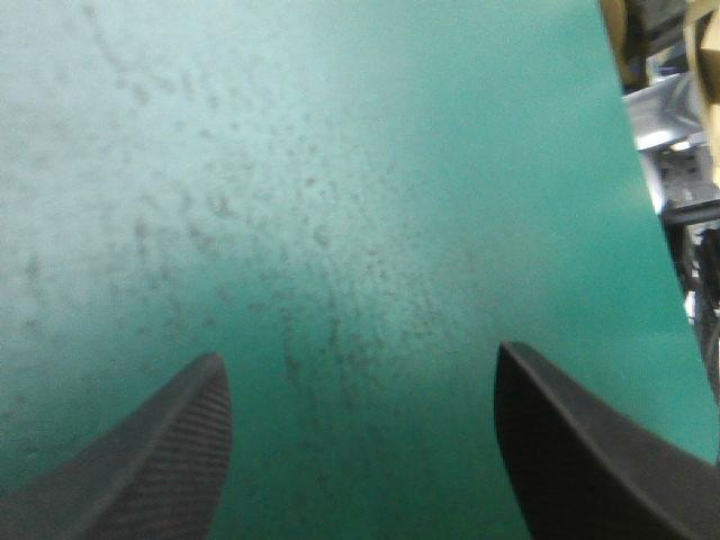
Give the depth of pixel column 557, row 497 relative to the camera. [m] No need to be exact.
0.09 m from the camera.
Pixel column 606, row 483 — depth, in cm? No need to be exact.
The camera is 7 cm from pixel column 606, row 483.
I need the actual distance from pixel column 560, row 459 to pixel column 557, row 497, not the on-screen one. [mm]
Roughly 7 mm in a straight line.
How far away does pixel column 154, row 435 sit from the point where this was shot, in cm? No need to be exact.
Close to 8 cm.
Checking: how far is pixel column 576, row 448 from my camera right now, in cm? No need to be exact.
Its depth is about 8 cm.
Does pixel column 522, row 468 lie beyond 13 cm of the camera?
No
